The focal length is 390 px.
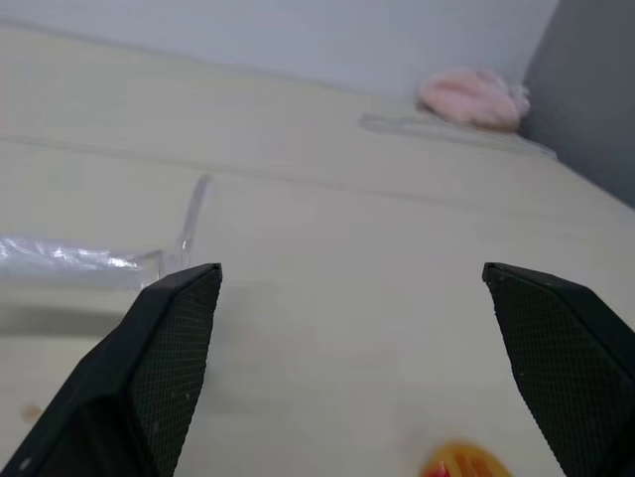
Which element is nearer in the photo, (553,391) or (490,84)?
(553,391)

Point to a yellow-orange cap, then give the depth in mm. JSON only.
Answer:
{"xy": [462, 463], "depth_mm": 127}

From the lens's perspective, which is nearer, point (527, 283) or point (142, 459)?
point (142, 459)

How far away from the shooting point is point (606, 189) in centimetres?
51.5

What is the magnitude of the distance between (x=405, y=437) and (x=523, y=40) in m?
0.805

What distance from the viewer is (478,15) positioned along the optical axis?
70.1 centimetres

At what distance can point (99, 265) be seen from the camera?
0.157m

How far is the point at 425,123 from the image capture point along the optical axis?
2.111 feet

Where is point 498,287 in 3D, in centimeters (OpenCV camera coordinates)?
(4.7, 1.3, 9.7)

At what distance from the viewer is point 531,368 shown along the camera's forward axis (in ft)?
0.267

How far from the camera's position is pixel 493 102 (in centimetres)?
65.7

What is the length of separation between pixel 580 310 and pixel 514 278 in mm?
20

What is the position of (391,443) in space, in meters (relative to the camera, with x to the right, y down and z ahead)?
(0.028, 0.072, 0.133)

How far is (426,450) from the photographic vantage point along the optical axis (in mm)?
133

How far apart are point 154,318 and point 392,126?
1.849 feet

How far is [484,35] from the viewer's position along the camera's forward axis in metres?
0.705

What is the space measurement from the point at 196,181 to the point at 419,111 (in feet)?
1.720

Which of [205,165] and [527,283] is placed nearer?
[527,283]
